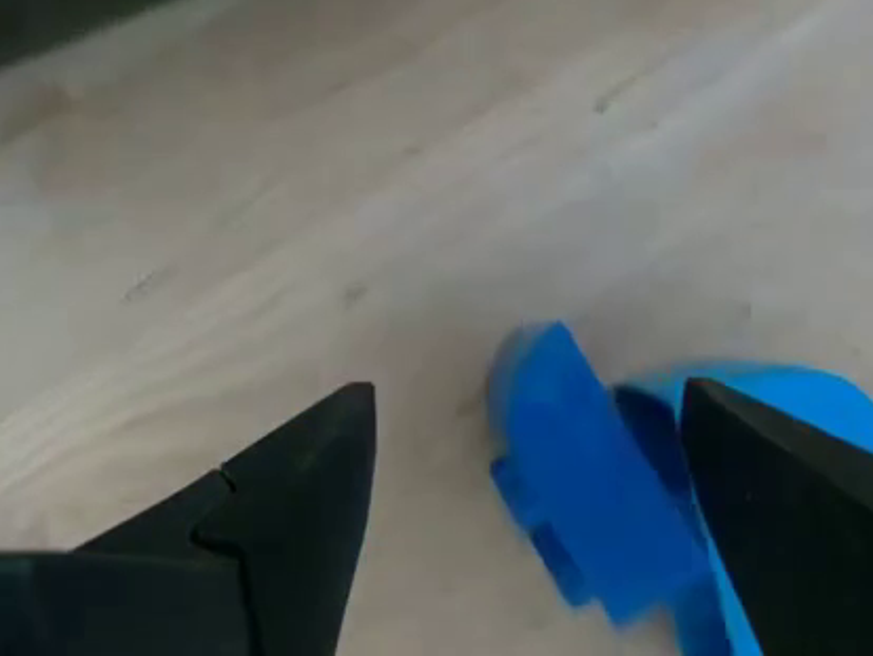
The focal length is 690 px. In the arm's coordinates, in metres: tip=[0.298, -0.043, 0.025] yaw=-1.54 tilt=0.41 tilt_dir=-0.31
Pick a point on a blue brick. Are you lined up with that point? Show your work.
Blue brick: pixel (593, 488)
Spot straight below the gripper: (489, 382)
Gap right in the picture ≈ 0.015 m
Gap up in the picture ≈ -0.017 m
Picture right, in the arm's axes = (cos(yaw), sin(yaw)) = (cos(-1.54), sin(-1.54)) = (0.031, -1.000)
Picture up, in the arm's axes = (-sin(yaw), cos(yaw)) = (1.000, 0.031)
Move = gap right * picture right + gap up * picture up = 0.015 * (0.031, -1.000) + (-0.017) * (1.000, 0.031) = (-0.017, -0.016) m
New position = tip + move = (0.298, -0.043) + (-0.017, -0.016) = (0.281, -0.059) m
Length of the move = sqrt((-0.017)^2 + (-0.016)^2) = 0.023 m
Lined up (within 0.02 m)? 0.023 >= 0.02, so no
